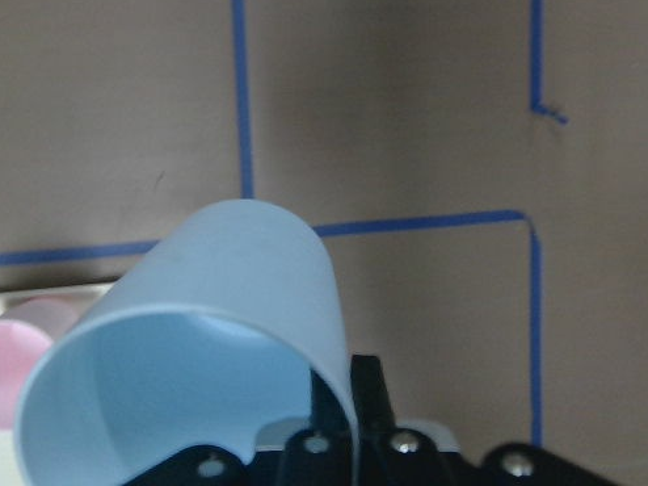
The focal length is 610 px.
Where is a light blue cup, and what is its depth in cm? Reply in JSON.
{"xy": [200, 348], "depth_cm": 19.2}
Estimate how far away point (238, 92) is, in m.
0.481
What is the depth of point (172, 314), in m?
0.194
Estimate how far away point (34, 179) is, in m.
0.475
